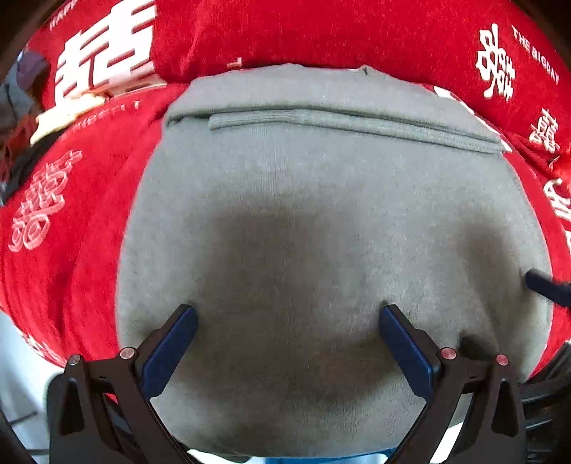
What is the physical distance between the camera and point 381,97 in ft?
0.593

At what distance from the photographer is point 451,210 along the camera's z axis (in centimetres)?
13.0

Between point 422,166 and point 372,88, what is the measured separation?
136mm

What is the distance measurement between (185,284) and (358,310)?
0.092 metres

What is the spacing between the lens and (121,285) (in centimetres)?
11.0

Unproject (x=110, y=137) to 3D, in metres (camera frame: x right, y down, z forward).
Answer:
(-0.265, -0.158, 0.223)

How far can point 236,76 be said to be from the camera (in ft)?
0.773

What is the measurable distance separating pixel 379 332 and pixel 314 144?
0.439 ft

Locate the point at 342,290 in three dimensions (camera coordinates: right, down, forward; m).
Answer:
(0.028, 0.024, 0.109)

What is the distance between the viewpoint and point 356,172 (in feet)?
0.465

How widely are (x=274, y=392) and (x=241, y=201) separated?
0.357 feet

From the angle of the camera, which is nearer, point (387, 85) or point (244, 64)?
point (387, 85)

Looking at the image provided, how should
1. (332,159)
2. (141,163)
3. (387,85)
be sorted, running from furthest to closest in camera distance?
(387,85), (141,163), (332,159)

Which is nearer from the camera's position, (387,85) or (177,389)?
(177,389)

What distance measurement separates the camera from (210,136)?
6.32 inches

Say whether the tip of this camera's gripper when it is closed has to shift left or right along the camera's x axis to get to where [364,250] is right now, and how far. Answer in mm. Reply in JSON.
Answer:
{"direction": "right", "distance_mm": 43}

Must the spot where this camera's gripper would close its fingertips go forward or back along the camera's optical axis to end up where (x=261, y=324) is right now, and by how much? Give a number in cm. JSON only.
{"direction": "back", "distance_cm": 2.8}

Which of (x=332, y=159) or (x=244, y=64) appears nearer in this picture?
(x=332, y=159)

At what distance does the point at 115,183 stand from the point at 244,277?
187 mm

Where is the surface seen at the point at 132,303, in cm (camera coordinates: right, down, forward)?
(-9.3, 3.7, 10.6)

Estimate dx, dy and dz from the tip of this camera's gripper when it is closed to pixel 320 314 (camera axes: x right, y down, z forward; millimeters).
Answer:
(17, 0, -26)

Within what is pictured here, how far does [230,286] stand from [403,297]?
0.305 feet

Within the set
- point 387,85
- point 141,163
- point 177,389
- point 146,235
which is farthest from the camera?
point 387,85

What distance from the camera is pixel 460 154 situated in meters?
0.160

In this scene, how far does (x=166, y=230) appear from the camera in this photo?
124 mm

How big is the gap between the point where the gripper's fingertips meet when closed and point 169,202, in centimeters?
10.0

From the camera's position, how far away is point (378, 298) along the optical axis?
0.106 meters
